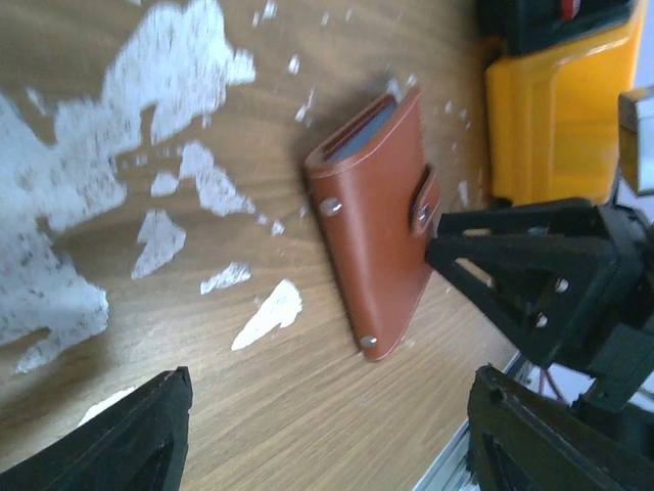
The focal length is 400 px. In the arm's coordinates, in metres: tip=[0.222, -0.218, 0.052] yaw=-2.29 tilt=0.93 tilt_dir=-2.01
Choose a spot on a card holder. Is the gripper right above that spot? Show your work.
Card holder: at (375, 191)
Where the gripper would land: (207, 341)
Gap right in the image ≈ 0.065 m
Gap up in the image ≈ 0.042 m
Image right, in the arm's axes = (cos(yaw), sin(yaw)) = (cos(-2.29), sin(-2.29)) = (-0.659, -0.752)
Image up, in the arm's axes = (-sin(yaw), cos(yaw)) = (0.752, -0.659)
Move = gap right × image right + gap up × image up = 0.065 × (-0.659, -0.752) + 0.042 × (0.752, -0.659) = (-0.011, -0.077) m
Goal = tip + move = (0.222, -0.218) + (-0.011, -0.077) = (0.211, -0.295) m
Distance to move = √((-0.011)² + (-0.077)²) = 0.078 m
Lined up (within 0.02 m)? 0.078 ≥ 0.02, so no
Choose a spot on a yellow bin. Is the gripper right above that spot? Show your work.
Yellow bin: at (553, 97)
Where the gripper would land: (207, 341)
Gap right in the image ≈ 0.229 m
Gap up in the image ≈ 0.090 m
Image right, in the arm's axes = (cos(yaw), sin(yaw)) = (cos(-2.29), sin(-2.29)) = (-0.659, -0.752)
Image up, in the arm's axes = (-sin(yaw), cos(yaw)) = (0.752, -0.659)
Move = gap right × image right + gap up × image up = 0.229 × (-0.659, -0.752) + 0.090 × (0.752, -0.659) = (-0.083, -0.232) m
Goal = tip + move = (0.222, -0.218) + (-0.083, -0.232) = (0.139, -0.450) m
Distance to move = √((-0.083)² + (-0.232)²) = 0.246 m
Lined up (within 0.02 m)? 0.246 ≥ 0.02, so no
